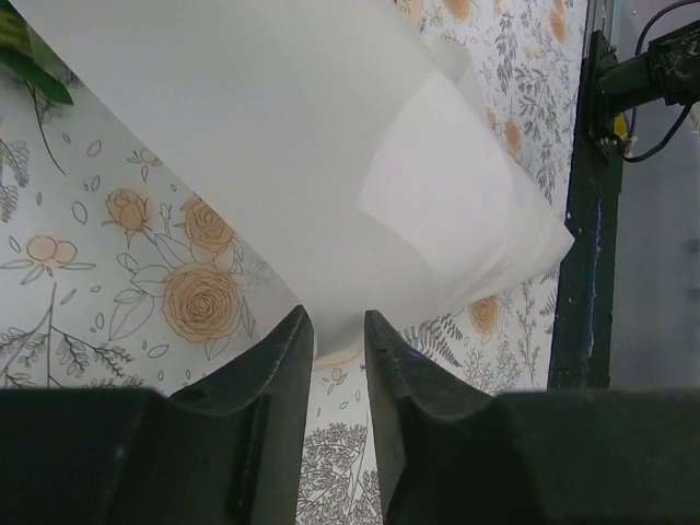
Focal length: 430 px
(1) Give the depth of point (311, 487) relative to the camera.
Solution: 23.9 cm.
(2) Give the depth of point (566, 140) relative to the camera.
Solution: 50.0 cm.
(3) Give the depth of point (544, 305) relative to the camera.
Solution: 42.1 cm.
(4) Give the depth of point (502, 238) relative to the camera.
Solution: 24.5 cm.
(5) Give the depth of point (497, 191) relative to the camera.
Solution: 24.5 cm.
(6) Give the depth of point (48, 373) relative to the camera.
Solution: 17.3 cm.
